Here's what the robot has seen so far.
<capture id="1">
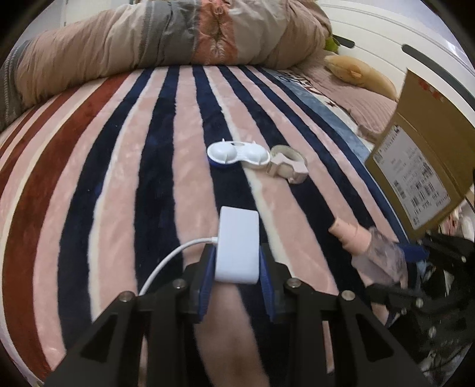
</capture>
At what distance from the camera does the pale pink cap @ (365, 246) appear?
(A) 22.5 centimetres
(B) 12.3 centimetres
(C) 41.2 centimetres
(B)
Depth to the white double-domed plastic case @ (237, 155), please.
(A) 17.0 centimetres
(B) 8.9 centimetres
(A)
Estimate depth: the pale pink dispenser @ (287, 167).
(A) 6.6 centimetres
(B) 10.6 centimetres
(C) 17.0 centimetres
(C)
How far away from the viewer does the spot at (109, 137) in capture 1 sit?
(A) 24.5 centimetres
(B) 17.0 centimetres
(B)
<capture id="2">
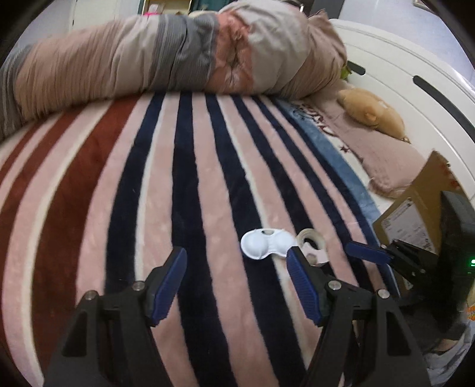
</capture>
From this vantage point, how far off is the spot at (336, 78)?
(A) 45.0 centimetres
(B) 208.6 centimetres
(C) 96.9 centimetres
(A)
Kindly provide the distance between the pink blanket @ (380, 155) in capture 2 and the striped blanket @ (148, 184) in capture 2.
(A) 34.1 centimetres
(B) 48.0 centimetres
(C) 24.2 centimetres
(B)
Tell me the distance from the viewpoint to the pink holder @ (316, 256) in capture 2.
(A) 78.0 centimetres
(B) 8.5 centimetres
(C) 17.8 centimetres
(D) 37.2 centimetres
(C)
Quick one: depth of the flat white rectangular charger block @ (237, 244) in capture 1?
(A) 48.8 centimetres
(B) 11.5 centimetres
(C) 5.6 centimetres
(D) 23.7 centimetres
(B)
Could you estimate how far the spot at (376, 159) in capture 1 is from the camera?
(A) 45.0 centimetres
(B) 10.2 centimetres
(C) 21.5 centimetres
(C)
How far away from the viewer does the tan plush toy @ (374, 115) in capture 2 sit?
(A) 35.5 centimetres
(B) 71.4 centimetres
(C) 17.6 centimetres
(A)
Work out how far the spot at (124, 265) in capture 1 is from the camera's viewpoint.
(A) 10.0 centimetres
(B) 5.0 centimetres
(A)
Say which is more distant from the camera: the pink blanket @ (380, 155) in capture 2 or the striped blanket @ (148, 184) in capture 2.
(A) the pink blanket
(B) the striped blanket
(A)
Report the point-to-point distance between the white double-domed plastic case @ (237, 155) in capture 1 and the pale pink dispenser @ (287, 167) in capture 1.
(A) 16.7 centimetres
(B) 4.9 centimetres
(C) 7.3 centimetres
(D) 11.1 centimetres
(B)
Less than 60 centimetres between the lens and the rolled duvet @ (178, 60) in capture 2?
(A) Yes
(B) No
(A)
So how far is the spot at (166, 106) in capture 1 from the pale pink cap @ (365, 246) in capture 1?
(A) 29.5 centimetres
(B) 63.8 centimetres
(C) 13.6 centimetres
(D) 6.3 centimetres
(A)
